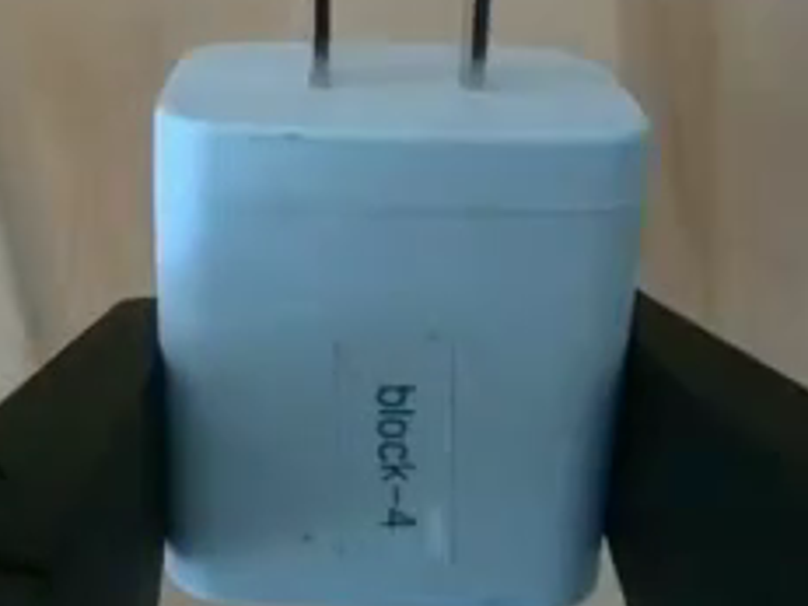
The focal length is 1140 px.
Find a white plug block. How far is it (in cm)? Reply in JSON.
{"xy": [390, 257], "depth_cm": 8.4}
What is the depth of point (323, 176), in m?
0.083
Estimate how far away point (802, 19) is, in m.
0.149
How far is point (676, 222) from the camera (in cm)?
15.9
